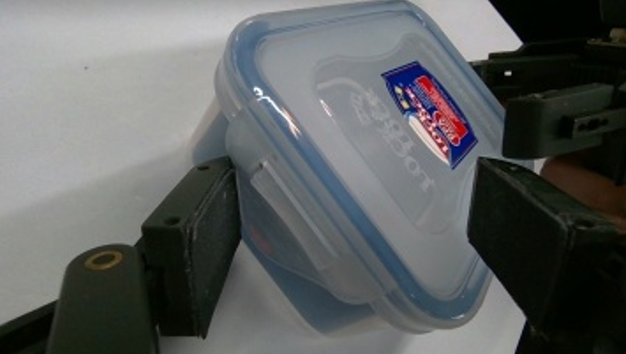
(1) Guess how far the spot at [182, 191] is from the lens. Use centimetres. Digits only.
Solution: 8.0
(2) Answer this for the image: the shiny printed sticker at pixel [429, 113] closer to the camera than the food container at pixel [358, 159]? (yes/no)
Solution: No
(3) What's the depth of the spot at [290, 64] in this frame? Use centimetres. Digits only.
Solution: 10.4
